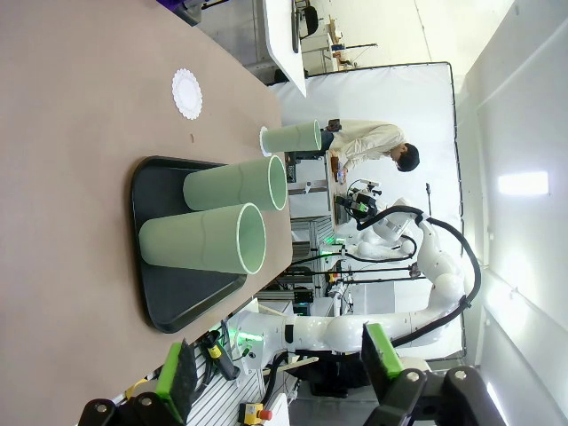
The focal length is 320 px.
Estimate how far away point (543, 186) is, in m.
2.173
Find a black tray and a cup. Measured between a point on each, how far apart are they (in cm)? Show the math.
Black tray: at (178, 295), depth: about 50.6 cm
Cup: at (224, 240), depth: about 35.3 cm
Difference across the image: about 14.7 cm
Depth difference = 50.6 - 35.3 = 15.3 cm
Distance = sqrt(difference across the image^2 + depth difference^2) = sqrt(14.7^2 + 15.3^2) = 21.2 cm
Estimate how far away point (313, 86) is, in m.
3.223
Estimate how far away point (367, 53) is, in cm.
349.3
